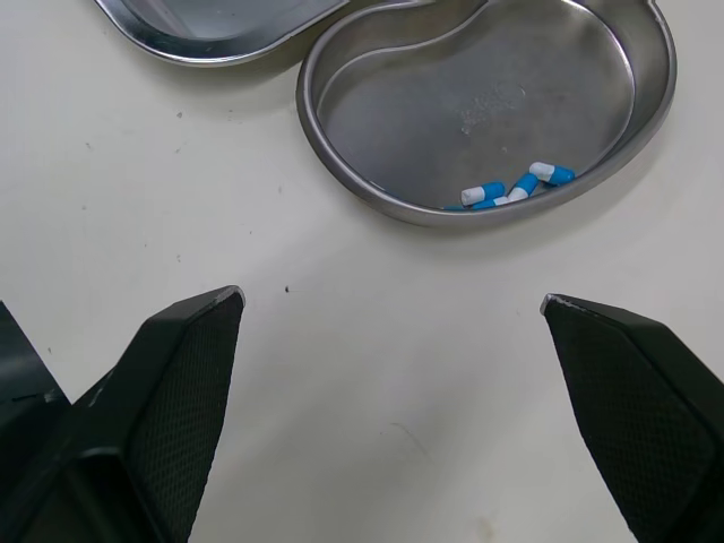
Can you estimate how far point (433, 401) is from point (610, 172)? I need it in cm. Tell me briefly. Point (433, 401) lies at a distance from point (610, 172) of about 11.6 cm.
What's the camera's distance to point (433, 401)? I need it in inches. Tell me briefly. The distance between the lens and point (433, 401) is 6.5 in.
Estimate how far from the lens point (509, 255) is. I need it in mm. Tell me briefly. Seen from the camera, point (509, 255) lies at a depth of 183 mm.
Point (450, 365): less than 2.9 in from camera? nope
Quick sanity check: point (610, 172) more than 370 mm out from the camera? nope
